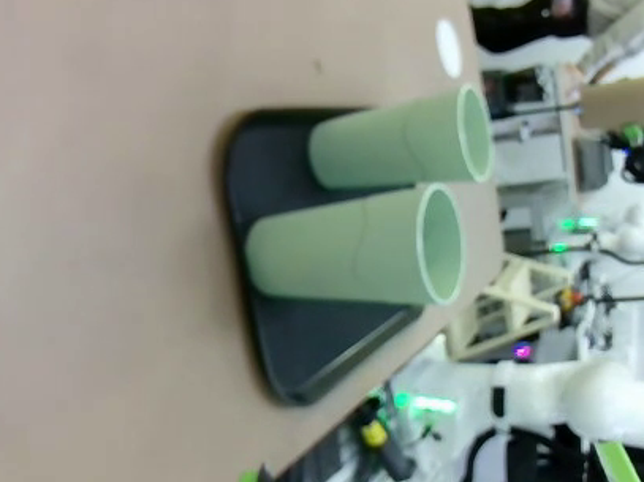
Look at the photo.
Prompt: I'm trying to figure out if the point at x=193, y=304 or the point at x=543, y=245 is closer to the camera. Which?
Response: point at x=193, y=304

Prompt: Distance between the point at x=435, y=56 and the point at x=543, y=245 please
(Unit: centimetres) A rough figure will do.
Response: 152

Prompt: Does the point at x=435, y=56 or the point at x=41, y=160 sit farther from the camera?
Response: point at x=435, y=56

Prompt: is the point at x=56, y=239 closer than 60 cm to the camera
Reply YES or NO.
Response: YES

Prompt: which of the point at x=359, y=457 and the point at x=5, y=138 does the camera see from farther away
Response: point at x=359, y=457

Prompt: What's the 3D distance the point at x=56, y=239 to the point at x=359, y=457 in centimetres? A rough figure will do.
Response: 68

